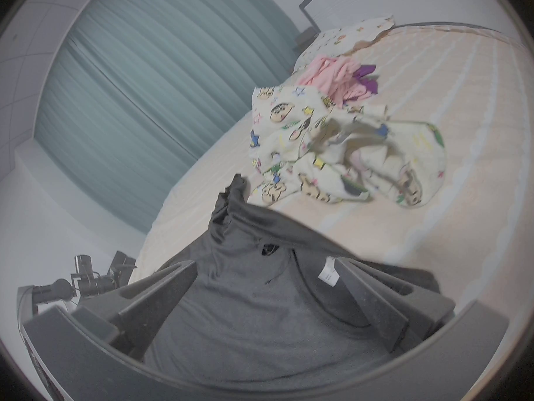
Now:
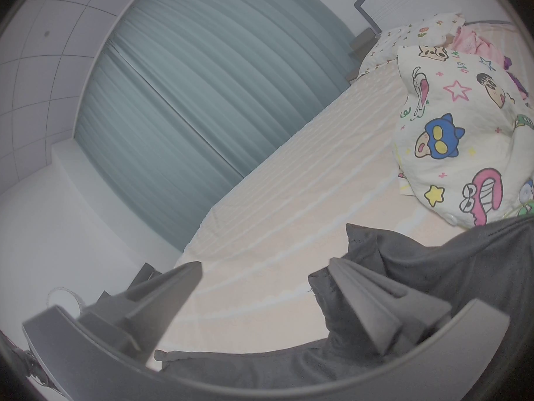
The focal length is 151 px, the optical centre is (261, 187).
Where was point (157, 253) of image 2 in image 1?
[125, 239]
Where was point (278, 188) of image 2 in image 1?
[213, 166]
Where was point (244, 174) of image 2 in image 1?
[195, 157]
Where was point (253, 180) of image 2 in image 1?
[201, 161]
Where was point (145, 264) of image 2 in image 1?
[117, 252]
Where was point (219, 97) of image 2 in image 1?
[173, 88]
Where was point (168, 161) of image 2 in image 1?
[128, 149]
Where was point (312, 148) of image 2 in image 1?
[238, 137]
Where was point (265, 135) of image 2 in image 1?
[214, 122]
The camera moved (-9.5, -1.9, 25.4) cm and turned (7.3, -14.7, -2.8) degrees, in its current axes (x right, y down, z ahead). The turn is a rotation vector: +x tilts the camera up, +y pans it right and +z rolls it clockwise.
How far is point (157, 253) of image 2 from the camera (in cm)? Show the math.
Same point in image 1: (125, 239)
Lens distortion: too large to triangulate
Depth by eye ~ 176.6 cm
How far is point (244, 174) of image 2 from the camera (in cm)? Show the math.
Same point in image 1: (195, 157)
Lens distortion: small
With the camera's turn undone = (195, 157) rotated by (-7.3, 14.7, 2.8) degrees = (239, 176)
Parallax in x = 239 - 244 = -5 px, too small to triangulate
Depth by eye ~ 147.0 cm
